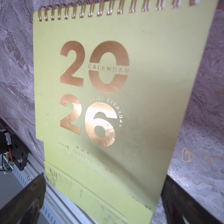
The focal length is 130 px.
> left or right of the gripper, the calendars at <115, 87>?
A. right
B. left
A
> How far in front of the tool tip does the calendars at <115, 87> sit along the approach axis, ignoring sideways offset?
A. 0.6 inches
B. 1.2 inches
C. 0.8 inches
B
